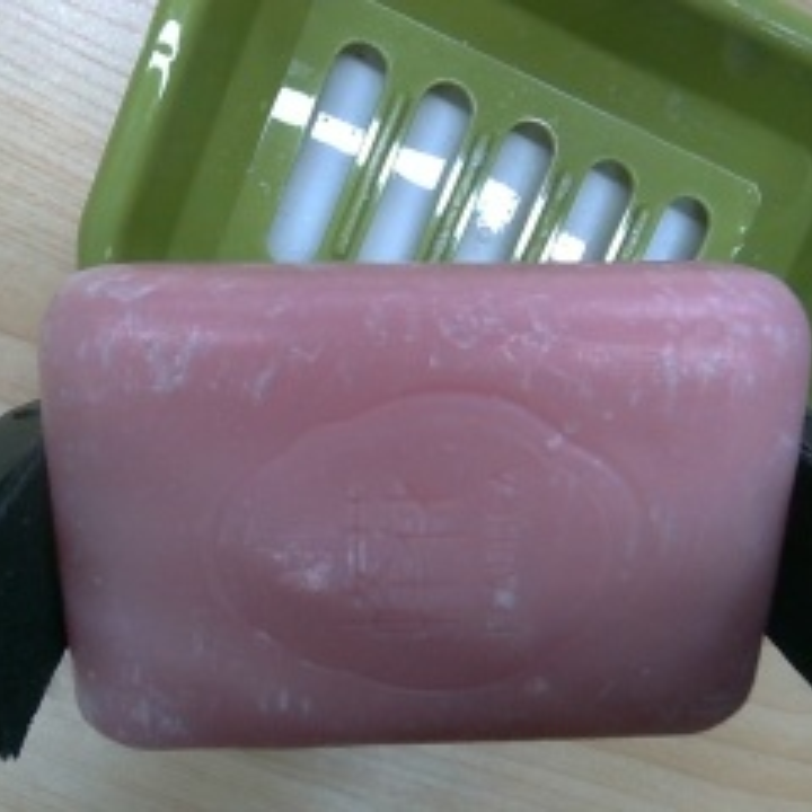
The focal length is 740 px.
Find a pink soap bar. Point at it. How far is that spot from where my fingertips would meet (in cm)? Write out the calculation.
Where the fingertips would meet: pixel (422, 448), depth ≈ 11.2 cm
Pink soap bar: pixel (421, 478), depth ≈ 6.9 cm
Ahead = object depth − fingertip depth = 6.9 − 11.2 = -4.3 cm
Right of the fingertips ≈ -0.3 cm
Down from the fingertips ≈ 0.0 cm
Total distance = √(ahead² + right² + down²) = √((-4.3)² + (-0.3)² + 0.0²) = 4.3 cm
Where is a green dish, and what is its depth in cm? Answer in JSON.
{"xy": [752, 116], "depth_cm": 13.4}
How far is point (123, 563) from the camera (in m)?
0.072
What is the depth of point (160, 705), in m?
0.075
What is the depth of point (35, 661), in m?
0.072
